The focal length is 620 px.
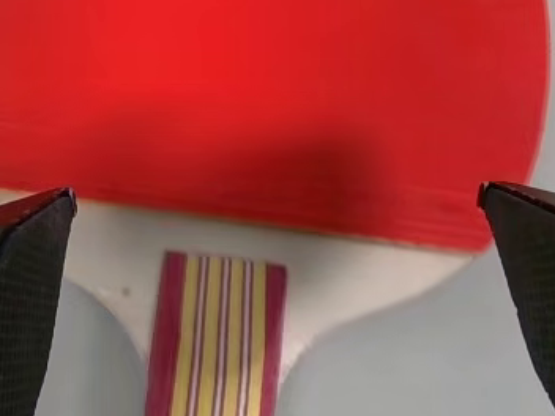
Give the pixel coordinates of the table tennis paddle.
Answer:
[234,14]

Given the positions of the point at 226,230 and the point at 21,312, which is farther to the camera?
the point at 226,230

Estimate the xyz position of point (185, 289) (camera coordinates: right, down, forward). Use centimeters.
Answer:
(-1.9, 1.7, 13.1)

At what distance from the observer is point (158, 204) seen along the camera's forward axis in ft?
0.435

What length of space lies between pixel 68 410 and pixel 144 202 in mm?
48

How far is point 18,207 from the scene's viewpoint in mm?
86

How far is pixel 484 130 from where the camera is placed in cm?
14.1

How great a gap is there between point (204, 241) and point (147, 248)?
1.2cm

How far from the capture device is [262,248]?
0.135 m

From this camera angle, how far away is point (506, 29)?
14.6 centimetres

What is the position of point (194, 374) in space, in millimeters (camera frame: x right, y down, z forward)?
(-17, 33, 127)

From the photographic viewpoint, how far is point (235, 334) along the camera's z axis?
0.130m

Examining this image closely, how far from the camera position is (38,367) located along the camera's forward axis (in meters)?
0.085

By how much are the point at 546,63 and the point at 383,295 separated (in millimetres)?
65

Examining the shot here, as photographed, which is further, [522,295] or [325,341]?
[325,341]

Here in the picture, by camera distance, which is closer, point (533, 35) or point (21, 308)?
point (21, 308)

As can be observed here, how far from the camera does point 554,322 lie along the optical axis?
3.47 inches

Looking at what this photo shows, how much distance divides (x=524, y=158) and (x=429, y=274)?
33 mm
